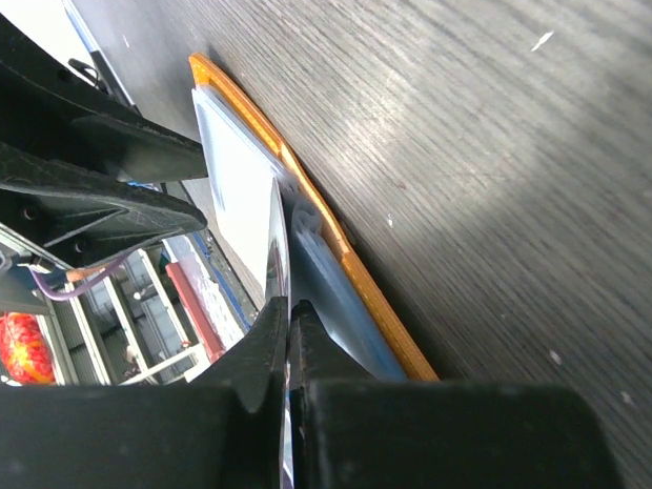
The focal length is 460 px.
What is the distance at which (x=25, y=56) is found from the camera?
193 millimetres

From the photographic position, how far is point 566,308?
72mm

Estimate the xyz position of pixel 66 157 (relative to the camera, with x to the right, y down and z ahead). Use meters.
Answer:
(-0.131, -0.044, 0.222)

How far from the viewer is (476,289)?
0.09 m

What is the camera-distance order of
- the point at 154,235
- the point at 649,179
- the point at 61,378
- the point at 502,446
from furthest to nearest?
the point at 61,378 > the point at 154,235 > the point at 649,179 > the point at 502,446

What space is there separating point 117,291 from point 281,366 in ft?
14.94

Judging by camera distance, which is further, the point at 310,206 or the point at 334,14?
the point at 310,206

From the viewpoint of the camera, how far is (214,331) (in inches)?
30.86

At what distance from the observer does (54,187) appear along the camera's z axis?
0.18m

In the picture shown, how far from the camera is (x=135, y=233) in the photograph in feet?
0.71

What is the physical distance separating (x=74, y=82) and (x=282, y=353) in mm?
180

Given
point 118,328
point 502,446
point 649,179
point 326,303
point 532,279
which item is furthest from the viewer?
point 118,328

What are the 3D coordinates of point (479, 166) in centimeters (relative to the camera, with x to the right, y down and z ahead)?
(2.5, -1.3, 7.5)

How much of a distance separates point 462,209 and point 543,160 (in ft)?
0.07

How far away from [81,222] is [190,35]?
9.8 cm

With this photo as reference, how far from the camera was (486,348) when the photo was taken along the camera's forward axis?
96 mm

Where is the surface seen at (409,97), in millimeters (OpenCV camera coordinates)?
(15, -26, 82)

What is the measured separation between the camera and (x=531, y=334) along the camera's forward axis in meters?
0.08

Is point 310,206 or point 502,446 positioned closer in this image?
point 502,446

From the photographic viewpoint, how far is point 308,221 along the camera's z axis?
0.13m

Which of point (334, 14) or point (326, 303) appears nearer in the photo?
point (334, 14)

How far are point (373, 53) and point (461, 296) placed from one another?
51mm

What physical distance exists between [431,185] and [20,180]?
0.17m
